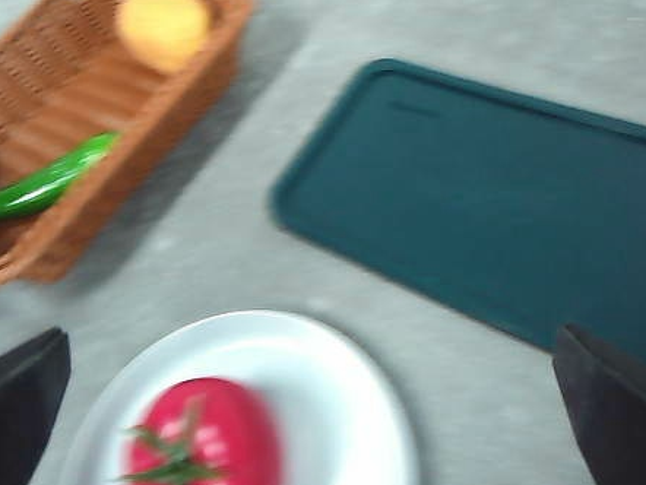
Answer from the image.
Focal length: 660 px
If the tray located at (518, 206) were picked up and set down at the tomato located at (198, 456), it would have traveled across the image to the left.
The tray located at (518, 206) is the target; the vertical direction the tomato located at (198, 456) needs to travel in the image is up.
